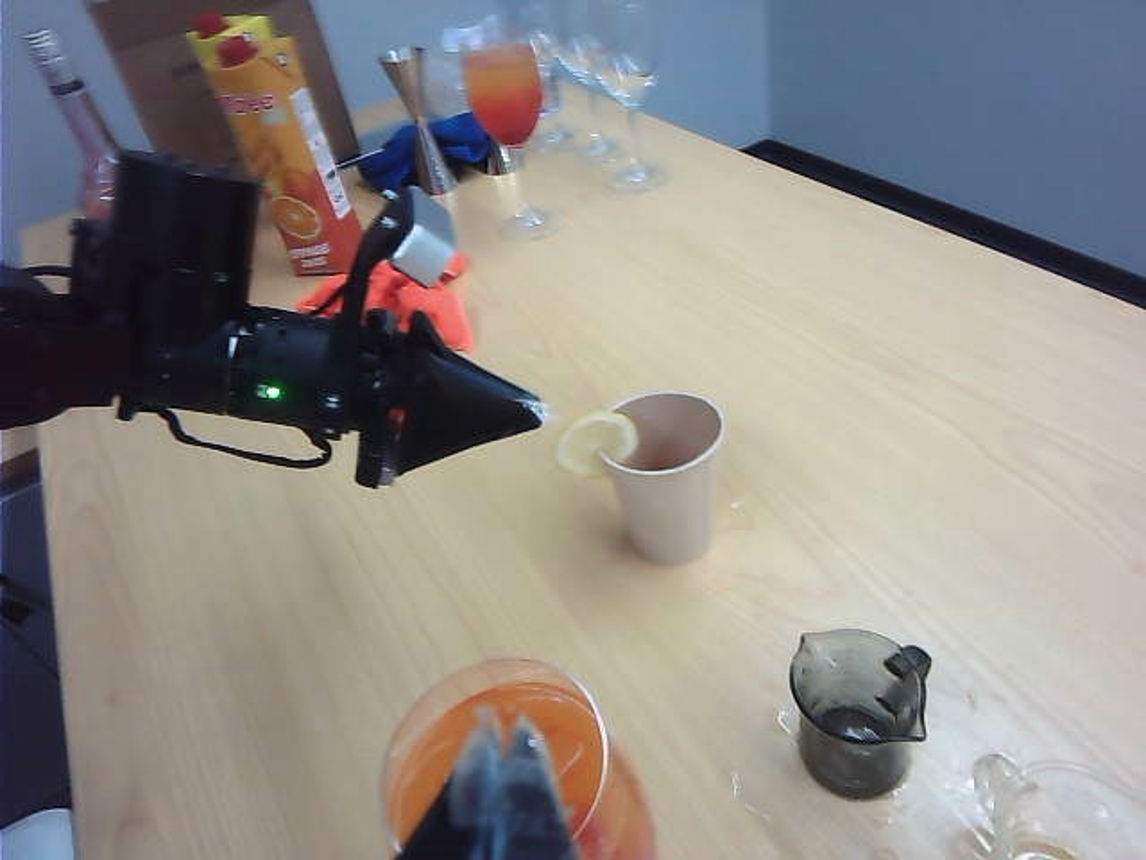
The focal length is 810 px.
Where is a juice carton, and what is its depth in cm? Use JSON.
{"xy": [271, 126], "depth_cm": 76.2}
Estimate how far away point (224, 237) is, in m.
0.347
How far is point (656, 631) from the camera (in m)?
0.481
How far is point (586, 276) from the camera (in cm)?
81.1
